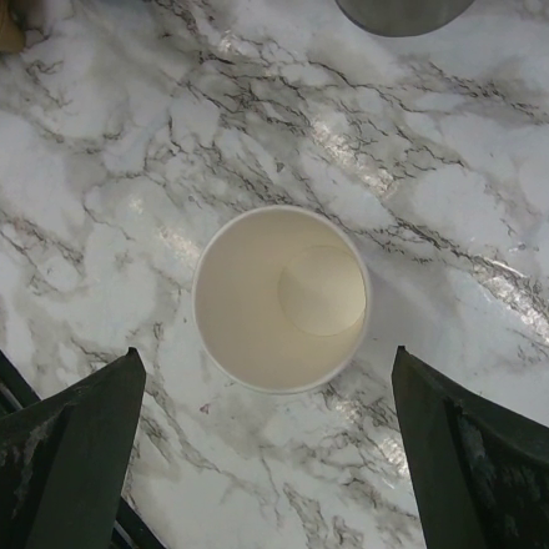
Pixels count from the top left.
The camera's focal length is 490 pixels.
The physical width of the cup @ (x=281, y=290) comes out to 0.09 m.
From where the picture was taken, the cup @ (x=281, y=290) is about 0.34 m away.
